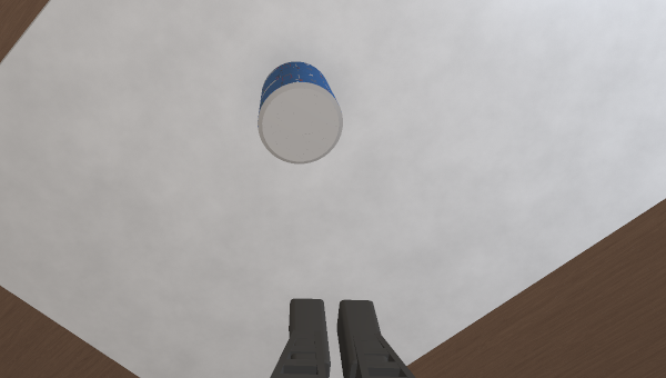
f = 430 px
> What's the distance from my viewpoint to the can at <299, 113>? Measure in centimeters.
36 cm.
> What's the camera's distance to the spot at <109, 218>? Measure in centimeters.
50 cm.
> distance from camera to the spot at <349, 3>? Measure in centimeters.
43 cm.
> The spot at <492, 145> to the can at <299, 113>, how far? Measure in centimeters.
26 cm.
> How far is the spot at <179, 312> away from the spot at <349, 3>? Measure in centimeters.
45 cm.
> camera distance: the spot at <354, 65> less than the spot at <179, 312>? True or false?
True.
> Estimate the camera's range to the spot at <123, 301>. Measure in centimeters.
55 cm.
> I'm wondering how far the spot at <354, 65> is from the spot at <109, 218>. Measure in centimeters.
34 cm.
